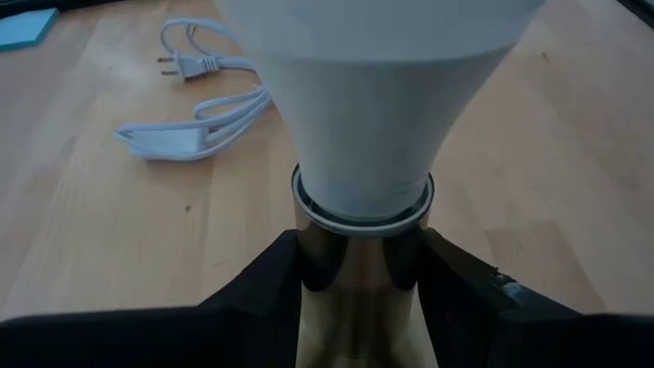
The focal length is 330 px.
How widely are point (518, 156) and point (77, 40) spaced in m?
0.477

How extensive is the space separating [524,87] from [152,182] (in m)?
0.296

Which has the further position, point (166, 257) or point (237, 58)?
point (237, 58)

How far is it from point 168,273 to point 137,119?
0.159m

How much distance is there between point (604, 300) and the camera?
0.167 metres

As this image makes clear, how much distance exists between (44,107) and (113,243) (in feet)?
0.653

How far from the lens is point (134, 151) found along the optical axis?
0.250 m

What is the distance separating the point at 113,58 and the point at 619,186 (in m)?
0.457

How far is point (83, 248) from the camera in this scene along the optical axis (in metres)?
0.219

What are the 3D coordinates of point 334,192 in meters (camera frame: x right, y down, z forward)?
(0.001, 0.001, 0.072)

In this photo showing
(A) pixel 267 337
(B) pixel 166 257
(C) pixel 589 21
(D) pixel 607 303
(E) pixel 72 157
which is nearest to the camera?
(A) pixel 267 337

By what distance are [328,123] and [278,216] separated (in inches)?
6.47

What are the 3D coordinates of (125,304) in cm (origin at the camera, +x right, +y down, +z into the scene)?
(-12.1, 6.9, 19.4)

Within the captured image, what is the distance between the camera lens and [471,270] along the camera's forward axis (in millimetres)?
75

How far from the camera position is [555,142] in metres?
0.226

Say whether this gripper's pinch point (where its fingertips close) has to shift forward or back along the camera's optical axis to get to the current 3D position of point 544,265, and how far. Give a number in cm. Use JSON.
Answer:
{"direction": "forward", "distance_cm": 7.1}

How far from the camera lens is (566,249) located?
184 millimetres

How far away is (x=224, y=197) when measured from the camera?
0.230 metres

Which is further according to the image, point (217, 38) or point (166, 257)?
point (217, 38)

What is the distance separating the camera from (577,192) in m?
0.203

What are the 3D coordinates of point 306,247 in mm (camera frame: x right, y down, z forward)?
(-6, 16, 89)

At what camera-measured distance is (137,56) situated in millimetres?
348

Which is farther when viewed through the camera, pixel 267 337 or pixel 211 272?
pixel 211 272

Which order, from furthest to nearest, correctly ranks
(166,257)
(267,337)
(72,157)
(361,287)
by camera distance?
(72,157)
(166,257)
(361,287)
(267,337)

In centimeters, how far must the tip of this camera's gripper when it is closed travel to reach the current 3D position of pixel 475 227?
11.7

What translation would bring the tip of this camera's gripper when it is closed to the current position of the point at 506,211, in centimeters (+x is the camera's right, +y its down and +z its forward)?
(9.8, -0.4, 9.1)

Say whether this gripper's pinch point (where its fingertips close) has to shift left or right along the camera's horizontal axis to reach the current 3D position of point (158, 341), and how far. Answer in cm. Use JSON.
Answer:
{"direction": "left", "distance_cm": 2.9}
